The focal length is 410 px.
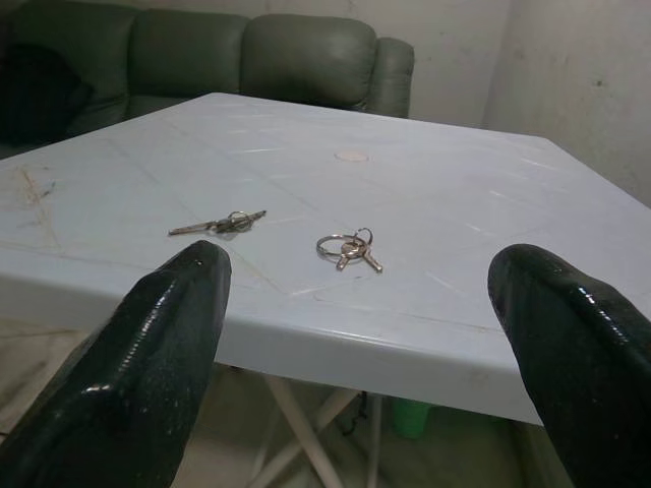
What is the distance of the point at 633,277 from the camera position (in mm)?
353

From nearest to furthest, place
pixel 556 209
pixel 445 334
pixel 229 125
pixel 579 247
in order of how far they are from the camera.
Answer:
pixel 445 334
pixel 579 247
pixel 556 209
pixel 229 125

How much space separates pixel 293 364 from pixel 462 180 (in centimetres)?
38.6

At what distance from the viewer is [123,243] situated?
33.4 centimetres

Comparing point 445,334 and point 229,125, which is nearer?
point 445,334

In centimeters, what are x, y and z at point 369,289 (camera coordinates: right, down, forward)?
(3.2, 3.7, 30.3)

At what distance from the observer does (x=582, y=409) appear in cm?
6.8

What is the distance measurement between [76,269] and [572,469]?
1.040 feet

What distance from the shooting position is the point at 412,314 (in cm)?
28.1

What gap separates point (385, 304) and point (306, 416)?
1.253ft

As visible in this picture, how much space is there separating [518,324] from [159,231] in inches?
12.79

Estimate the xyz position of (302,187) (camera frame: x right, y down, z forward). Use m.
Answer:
(-0.027, -0.059, 0.477)

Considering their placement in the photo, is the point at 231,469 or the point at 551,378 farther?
the point at 231,469

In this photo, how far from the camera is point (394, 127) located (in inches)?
32.91

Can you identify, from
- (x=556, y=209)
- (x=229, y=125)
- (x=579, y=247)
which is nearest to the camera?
(x=579, y=247)

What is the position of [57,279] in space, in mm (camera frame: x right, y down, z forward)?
(-186, 28, 285)

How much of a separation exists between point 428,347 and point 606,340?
7.82 inches

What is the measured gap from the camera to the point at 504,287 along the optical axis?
9.7 cm

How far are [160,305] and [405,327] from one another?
22.0 centimetres

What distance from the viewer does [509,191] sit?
532mm

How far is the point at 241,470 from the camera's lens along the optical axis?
885 millimetres

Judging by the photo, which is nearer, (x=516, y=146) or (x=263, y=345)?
(x=263, y=345)

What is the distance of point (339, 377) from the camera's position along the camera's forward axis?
0.872 ft
